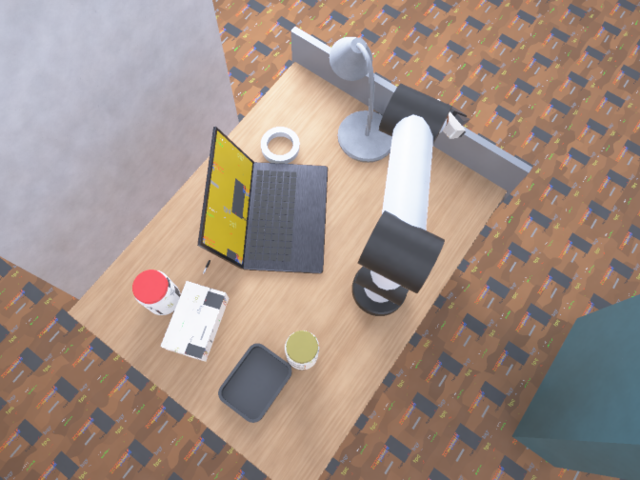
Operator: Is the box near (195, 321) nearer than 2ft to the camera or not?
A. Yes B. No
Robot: B
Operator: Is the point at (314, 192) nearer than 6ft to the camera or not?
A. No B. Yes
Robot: B
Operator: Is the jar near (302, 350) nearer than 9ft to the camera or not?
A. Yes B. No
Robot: A
